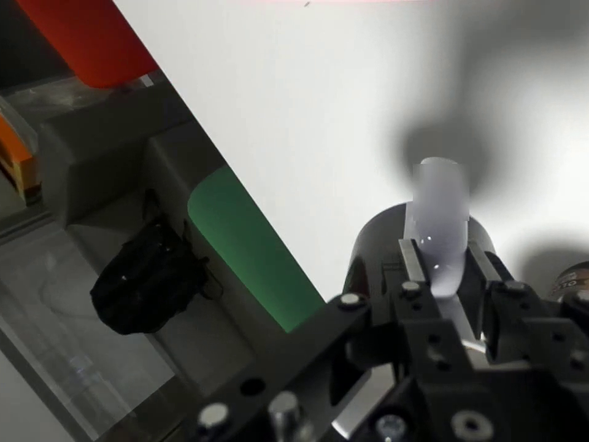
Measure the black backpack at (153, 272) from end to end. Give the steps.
Actual span ≈ 47.2 cm
Opposite edges: (96, 310), (191, 248)
Span in pixels = √((191 − 96)² + (310 − 248)²) = 113 px
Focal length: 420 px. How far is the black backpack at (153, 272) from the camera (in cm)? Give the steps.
Depth = focal length × actual span ÷ span in pixels = 420 × 47.2 ÷ 113 = 175.4 cm
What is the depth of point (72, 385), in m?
2.10
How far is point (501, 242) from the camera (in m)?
0.35
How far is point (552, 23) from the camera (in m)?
0.24
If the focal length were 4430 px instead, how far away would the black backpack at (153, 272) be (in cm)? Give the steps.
Depth = focal length × actual span ÷ span in pixels = 4430 × 47.2 ÷ 113 = 1850.4 cm
